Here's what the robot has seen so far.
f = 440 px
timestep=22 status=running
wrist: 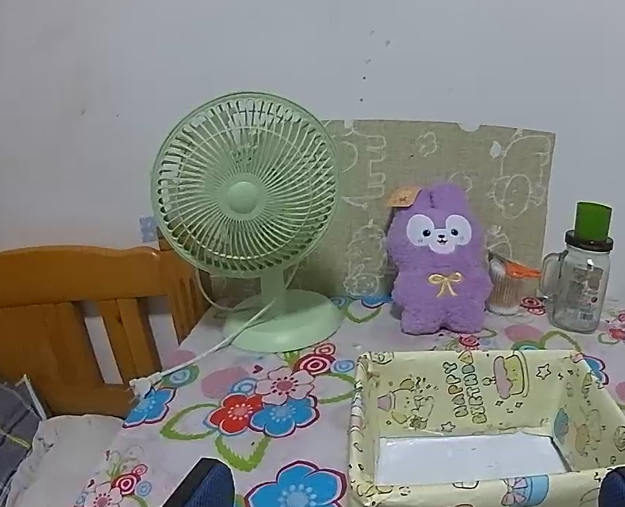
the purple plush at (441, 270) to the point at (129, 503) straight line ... 0.465m
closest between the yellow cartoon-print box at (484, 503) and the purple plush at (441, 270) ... the yellow cartoon-print box
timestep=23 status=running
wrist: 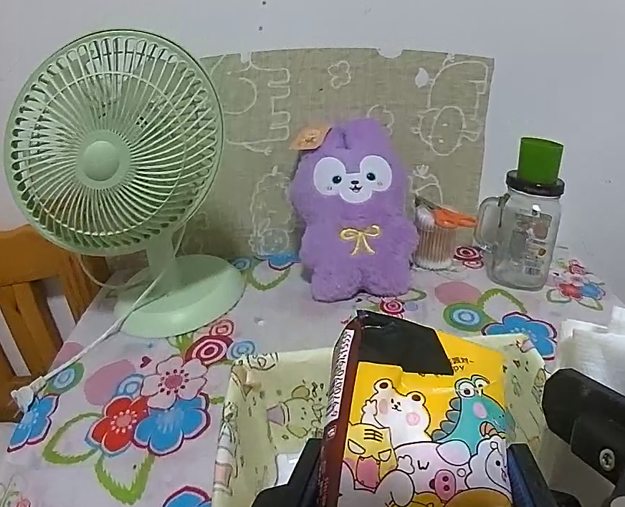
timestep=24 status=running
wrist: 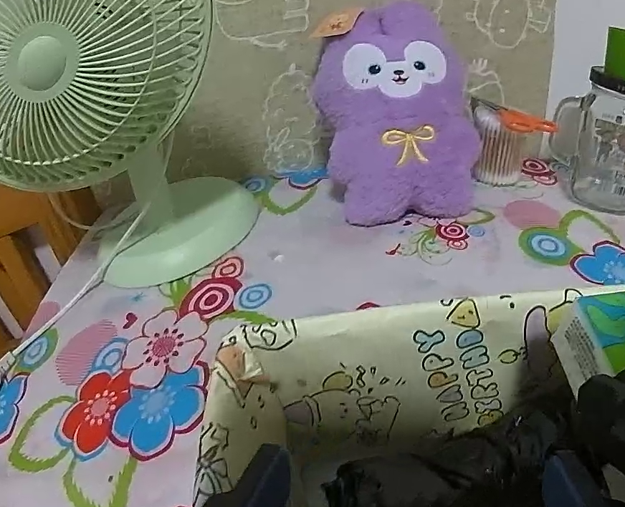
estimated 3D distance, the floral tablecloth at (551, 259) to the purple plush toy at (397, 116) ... 0.174m
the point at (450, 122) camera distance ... 0.360m
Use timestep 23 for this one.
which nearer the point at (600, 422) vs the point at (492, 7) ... the point at (600, 422)
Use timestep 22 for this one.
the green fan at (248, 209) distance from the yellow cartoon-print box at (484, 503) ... 0.365m
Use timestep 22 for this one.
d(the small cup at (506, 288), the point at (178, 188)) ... 0.471m
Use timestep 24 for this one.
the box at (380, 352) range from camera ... 0.157m
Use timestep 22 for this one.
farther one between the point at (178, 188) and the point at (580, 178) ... the point at (580, 178)
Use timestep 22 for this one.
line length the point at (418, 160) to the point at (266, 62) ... 0.284m
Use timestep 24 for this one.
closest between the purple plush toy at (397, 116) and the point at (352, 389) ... the point at (352, 389)
